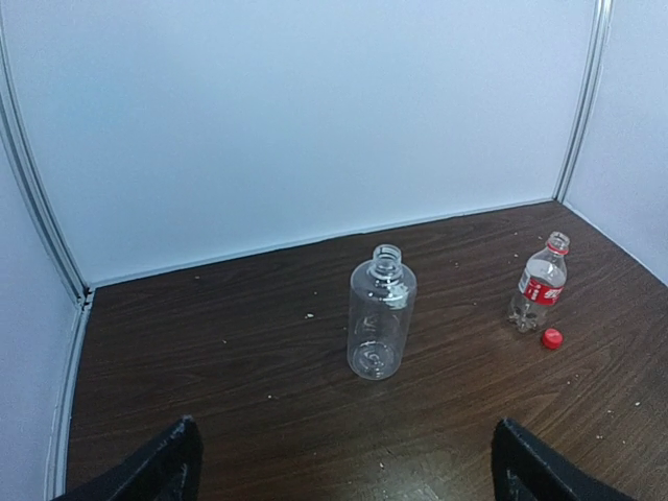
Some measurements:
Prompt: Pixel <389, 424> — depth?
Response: It's about 364 mm away.

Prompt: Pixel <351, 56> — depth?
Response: It's about 503 mm away.

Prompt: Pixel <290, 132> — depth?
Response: It's about 543 mm away.

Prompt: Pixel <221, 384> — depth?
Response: It's about 400 mm away.

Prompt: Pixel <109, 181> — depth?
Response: It's about 473 mm away.

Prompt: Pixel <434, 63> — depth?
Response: It's about 550 mm away.

